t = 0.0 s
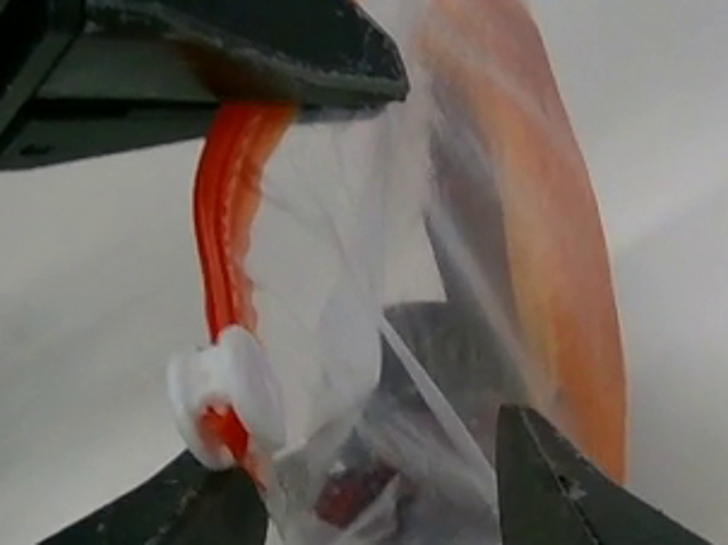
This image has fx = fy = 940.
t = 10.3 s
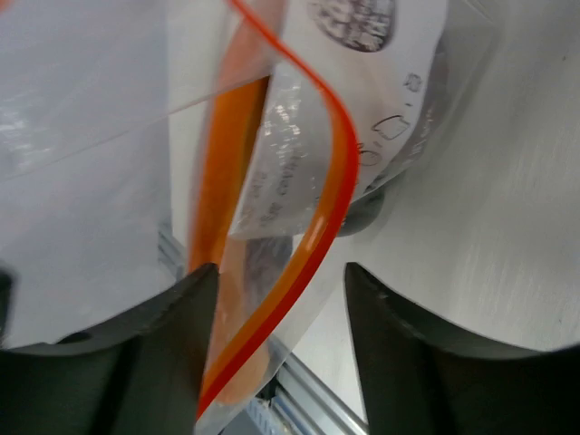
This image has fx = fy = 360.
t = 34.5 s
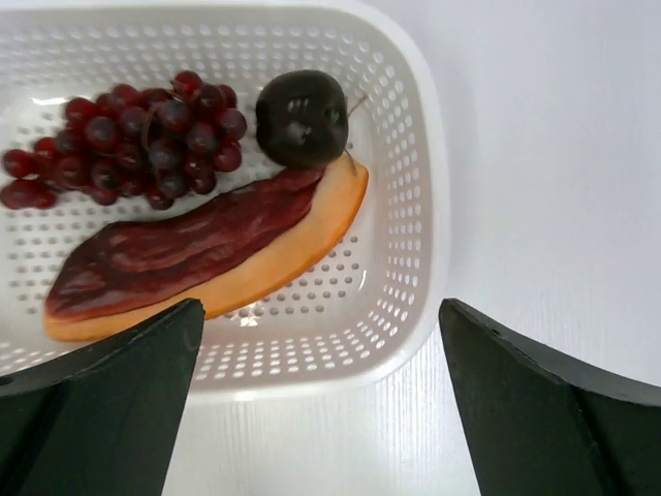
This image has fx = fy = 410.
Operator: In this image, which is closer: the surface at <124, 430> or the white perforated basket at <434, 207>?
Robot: The surface at <124, 430>
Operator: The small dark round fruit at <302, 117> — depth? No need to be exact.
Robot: 0.26 m
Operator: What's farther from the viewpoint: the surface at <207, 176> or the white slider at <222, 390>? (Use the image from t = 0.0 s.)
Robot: The surface at <207, 176>
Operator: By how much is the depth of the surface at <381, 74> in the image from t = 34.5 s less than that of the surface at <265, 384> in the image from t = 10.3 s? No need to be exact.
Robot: 0.09 m
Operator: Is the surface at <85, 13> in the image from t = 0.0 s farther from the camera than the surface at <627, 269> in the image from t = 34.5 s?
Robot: No
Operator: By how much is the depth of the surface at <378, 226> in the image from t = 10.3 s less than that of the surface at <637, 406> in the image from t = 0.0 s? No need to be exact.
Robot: 0.18 m
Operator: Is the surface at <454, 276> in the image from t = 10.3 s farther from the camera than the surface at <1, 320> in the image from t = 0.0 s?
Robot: No
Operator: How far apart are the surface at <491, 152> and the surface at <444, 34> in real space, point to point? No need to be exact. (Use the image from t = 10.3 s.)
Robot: 0.06 m
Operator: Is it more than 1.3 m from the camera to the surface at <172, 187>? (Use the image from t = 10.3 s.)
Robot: No
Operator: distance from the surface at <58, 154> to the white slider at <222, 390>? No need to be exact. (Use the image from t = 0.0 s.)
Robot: 0.07 m
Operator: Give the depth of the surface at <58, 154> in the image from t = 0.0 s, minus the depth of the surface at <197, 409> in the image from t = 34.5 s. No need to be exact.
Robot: -0.14 m
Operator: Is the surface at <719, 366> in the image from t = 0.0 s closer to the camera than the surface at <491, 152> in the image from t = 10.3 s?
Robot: No
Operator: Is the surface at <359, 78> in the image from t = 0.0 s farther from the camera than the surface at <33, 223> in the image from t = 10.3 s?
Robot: No
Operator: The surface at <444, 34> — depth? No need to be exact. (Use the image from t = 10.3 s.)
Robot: 0.17 m
